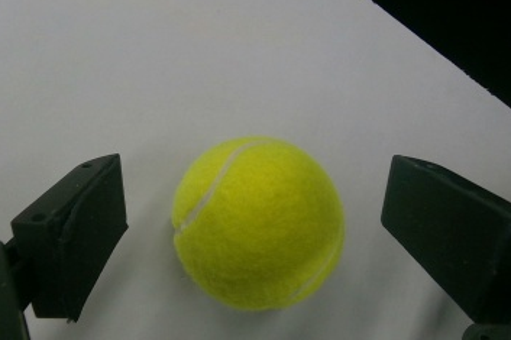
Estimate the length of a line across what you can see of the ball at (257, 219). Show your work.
Real size: about 5.9 cm
Edges: (252, 136), (264, 308)
Apparent size = sqrt((264 - 252)^2 + (308 - 136)^2) = 172 px
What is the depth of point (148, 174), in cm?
15.3
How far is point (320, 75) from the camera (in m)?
0.208
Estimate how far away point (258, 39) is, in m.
0.203
